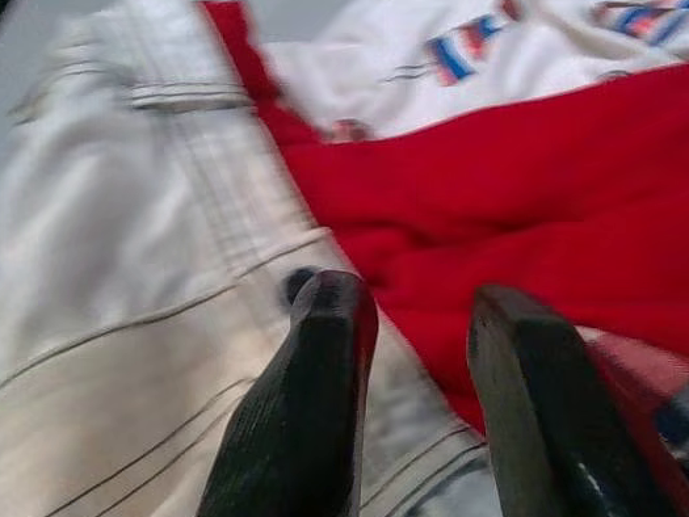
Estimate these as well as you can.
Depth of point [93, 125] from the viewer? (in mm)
199 millimeters
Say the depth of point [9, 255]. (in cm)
17.2 centimeters
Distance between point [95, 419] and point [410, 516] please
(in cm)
8.6 centimeters
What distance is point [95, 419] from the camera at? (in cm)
14.3 centimeters
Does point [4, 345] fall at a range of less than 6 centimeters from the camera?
No
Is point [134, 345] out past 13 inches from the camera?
No
